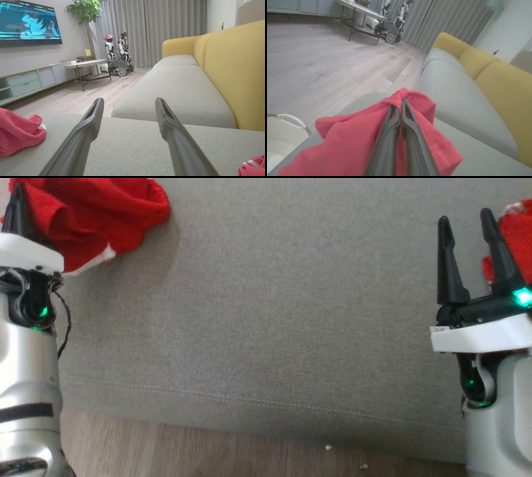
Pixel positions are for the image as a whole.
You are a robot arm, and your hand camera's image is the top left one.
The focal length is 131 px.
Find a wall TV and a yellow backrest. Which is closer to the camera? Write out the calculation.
Wall TV: at (19, 19), depth ~ 197.7 cm
Yellow backrest: at (250, 72), depth ~ 44.5 cm
Depths: 44.5 < 197.7
Closer to the camera: yellow backrest
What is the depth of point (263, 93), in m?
0.403
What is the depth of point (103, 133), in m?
0.414
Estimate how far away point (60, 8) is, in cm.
272.8
